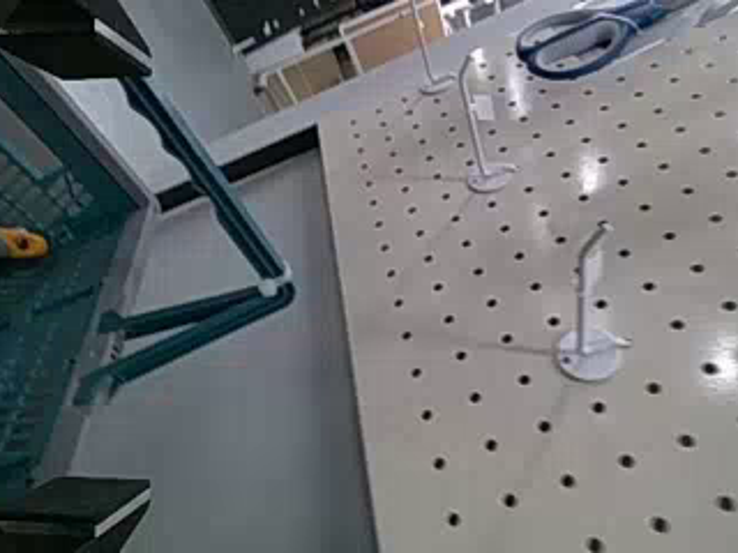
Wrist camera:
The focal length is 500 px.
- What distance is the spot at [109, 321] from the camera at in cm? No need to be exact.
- The camera is 30 centimeters from the spot at [109, 321].
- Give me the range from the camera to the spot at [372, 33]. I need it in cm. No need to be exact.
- About 471 centimeters from the camera.
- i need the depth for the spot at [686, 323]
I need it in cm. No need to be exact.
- The camera is 25 centimeters from the spot at [686, 323].
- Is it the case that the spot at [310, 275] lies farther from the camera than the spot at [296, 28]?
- no
